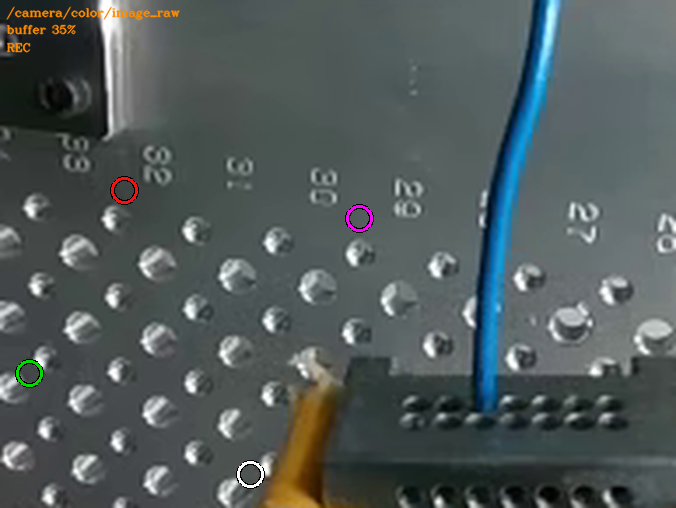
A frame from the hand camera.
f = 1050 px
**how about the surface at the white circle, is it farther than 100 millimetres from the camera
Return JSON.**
{"estimate": true}

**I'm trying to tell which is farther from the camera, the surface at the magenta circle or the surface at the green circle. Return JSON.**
{"estimate": "surface at the green circle"}

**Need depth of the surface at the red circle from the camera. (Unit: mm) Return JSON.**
{"estimate_mm": 260}

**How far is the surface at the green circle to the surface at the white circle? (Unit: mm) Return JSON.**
{"estimate_mm": 62}

